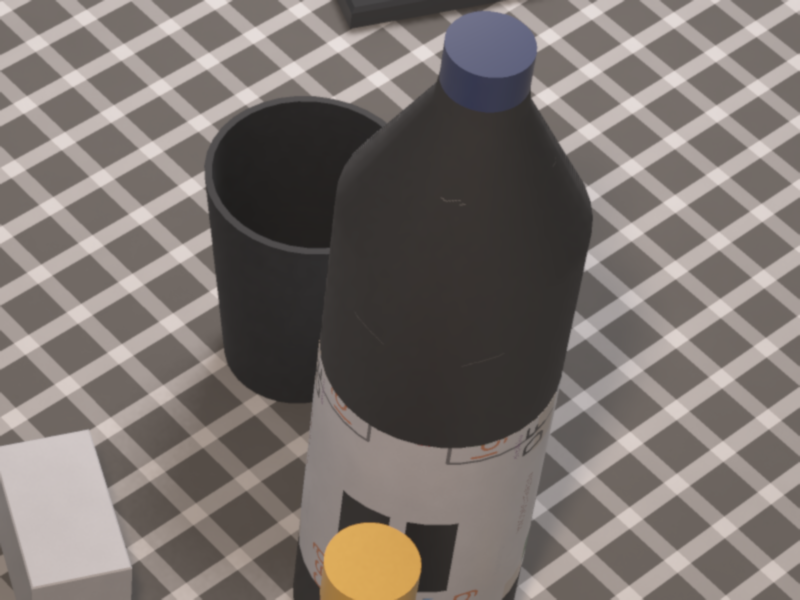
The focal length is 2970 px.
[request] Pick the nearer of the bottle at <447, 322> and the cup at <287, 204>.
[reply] The bottle.
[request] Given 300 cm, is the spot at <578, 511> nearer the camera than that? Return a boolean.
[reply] True
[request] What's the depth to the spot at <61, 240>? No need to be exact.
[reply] Roughly 129 cm.
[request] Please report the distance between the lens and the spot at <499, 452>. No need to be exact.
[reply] Roughly 105 cm.
